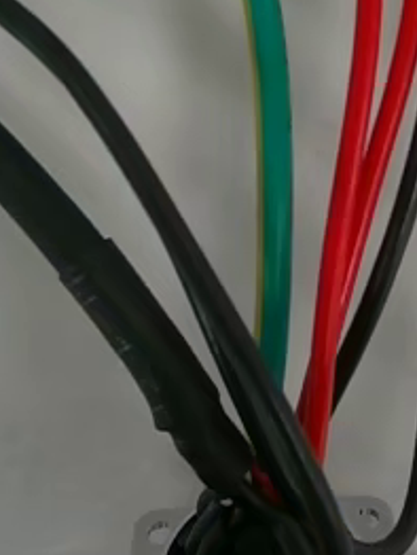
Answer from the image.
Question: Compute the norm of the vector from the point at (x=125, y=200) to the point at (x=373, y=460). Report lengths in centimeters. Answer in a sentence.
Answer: From the point at (x=125, y=200) to the point at (x=373, y=460) it is 4.6 cm.

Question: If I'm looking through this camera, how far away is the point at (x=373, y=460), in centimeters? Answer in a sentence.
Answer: From where the picture was taken, the point at (x=373, y=460) is about 10.9 cm away.

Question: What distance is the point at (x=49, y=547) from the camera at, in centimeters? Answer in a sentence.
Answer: The z-distance from the camera to the point at (x=49, y=547) is 12.0 cm.

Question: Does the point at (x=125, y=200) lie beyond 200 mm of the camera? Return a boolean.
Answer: False

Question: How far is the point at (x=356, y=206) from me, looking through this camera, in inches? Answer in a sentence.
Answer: The point at (x=356, y=206) sits 3.4 in from the camera.

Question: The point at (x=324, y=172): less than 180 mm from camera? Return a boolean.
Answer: True

